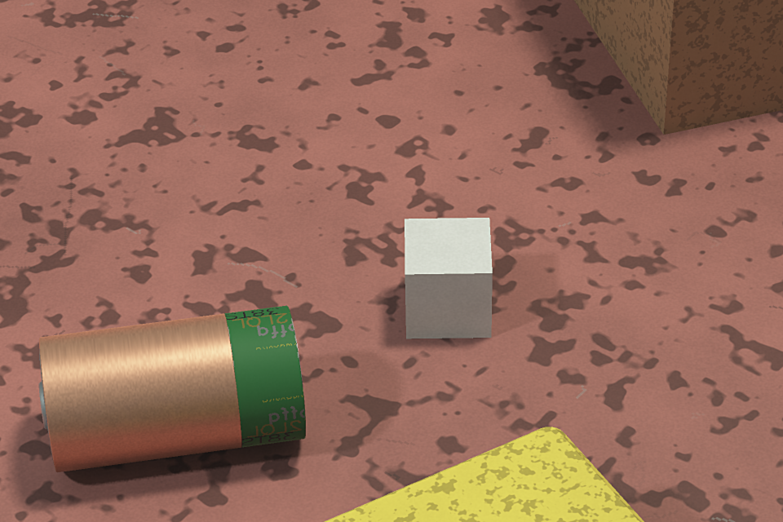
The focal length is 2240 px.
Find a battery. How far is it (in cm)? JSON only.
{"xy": [171, 388], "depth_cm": 53.0}
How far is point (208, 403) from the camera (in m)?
0.531
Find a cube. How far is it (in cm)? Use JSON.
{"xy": [448, 278], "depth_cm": 56.9}
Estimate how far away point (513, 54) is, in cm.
67.8
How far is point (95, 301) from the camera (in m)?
0.596
